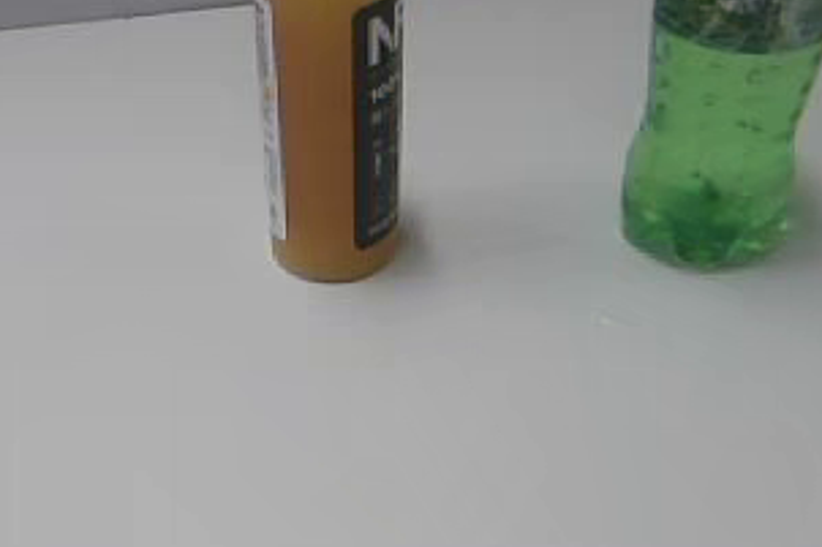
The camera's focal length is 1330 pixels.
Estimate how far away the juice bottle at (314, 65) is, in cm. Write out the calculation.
Actual span ~ 4.6 cm
Endpoints: (257, 65), (401, 65)
Apparent span = 401 - 257 = 144 px
Depth = focal length * actual span / apparent span = 1330 * 4.6 / 144 = 42.5 cm
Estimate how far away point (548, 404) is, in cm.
43.3
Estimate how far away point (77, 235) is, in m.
0.506
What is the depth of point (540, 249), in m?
0.488
